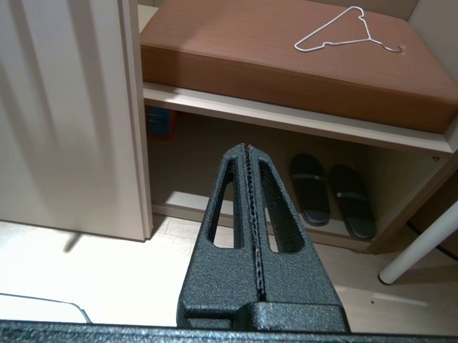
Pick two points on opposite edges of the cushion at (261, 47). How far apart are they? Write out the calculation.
Actual span: about 66.2 cm
Opposite edges: (146, 26), (454, 82)
Span in pixels = sqrt((454 - 146)^2 + (82 - 26)^2) = 313 px
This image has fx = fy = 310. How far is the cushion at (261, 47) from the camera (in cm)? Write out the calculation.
Distance = focal length * actual span / span in pixels = 310 * 66.2 / 313 = 65.6 cm
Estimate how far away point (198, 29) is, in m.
0.67
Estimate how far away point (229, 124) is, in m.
1.14
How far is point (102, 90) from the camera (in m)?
0.53
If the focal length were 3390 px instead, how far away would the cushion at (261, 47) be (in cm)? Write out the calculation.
Distance = focal length * actual span / span in pixels = 3390 * 66.2 / 313 = 717.0 cm
